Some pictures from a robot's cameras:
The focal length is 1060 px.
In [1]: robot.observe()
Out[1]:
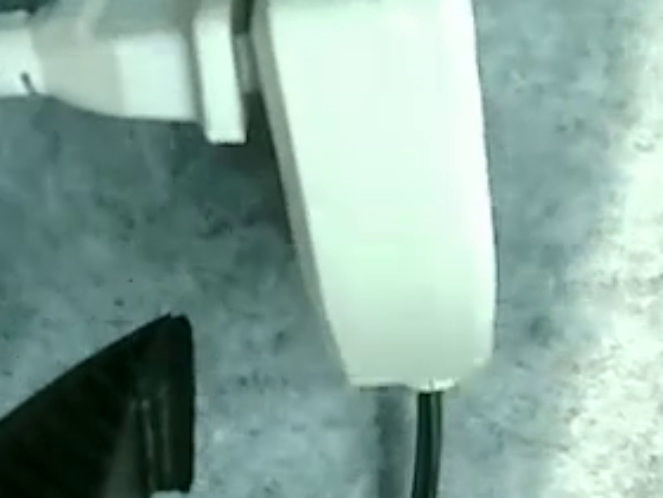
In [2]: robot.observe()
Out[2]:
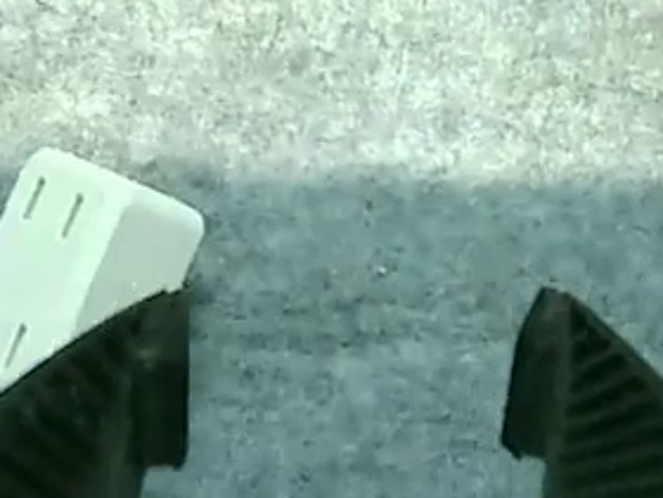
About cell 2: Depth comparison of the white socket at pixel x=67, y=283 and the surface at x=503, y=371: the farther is the surface at x=503, y=371.
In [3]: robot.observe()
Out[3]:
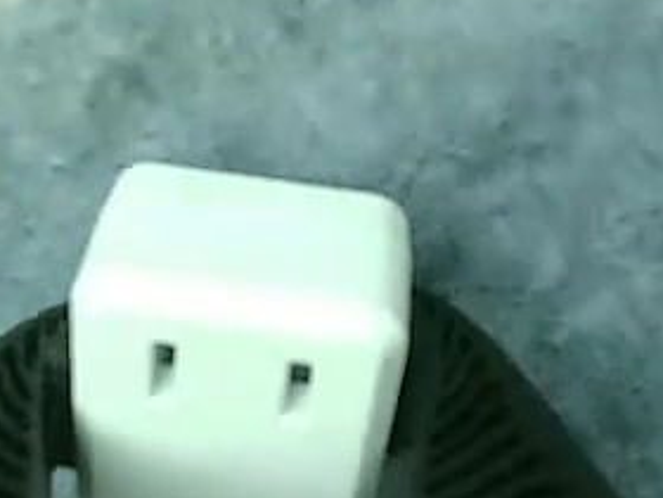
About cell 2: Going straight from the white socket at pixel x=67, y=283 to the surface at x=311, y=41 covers 0.068 metres.
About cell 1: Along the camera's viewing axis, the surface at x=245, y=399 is 0.157 metres out.
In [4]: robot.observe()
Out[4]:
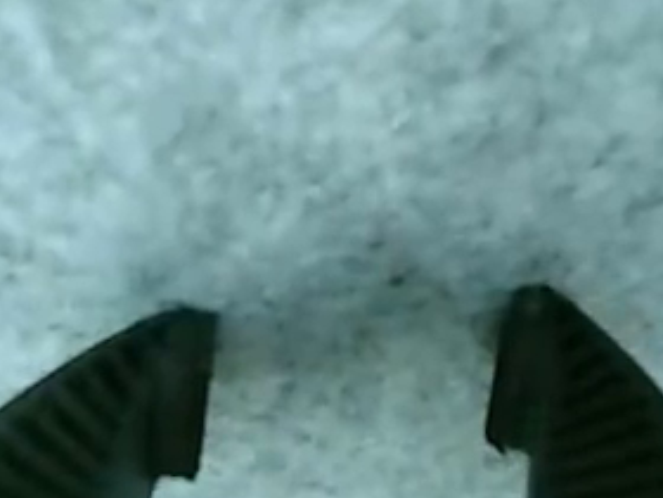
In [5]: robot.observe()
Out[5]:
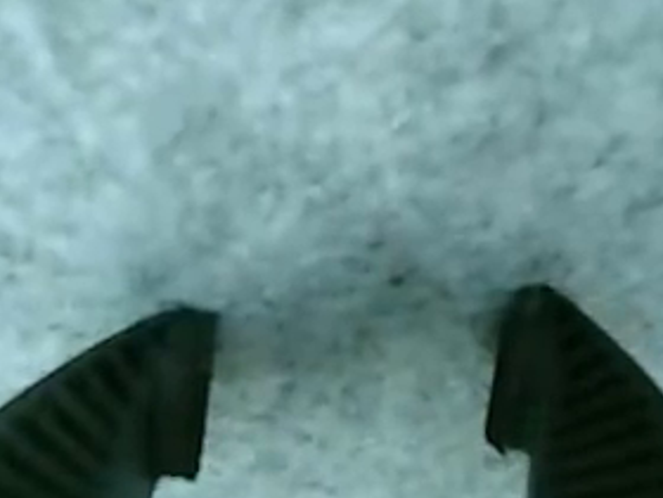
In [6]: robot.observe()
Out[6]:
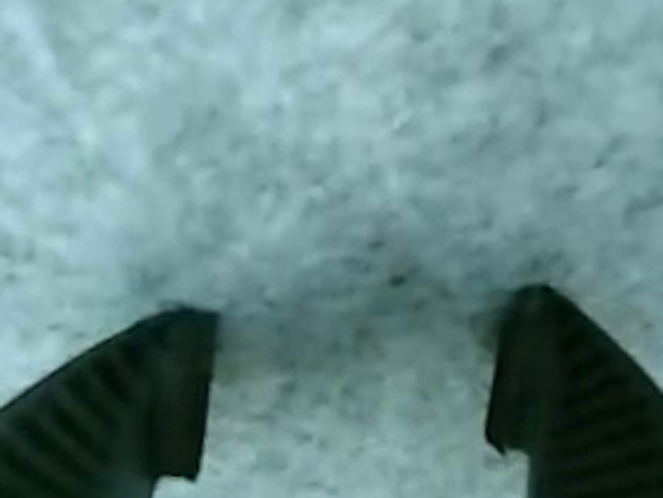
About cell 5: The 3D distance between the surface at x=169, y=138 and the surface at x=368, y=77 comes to 0.019 metres.
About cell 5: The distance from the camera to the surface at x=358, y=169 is 0.101 metres.
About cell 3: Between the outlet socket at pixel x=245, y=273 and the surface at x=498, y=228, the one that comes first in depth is the outlet socket at pixel x=245, y=273.
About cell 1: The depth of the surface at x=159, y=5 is 0.114 metres.
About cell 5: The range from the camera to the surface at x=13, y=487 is 0.092 metres.
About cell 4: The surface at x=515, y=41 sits 0.093 metres from the camera.
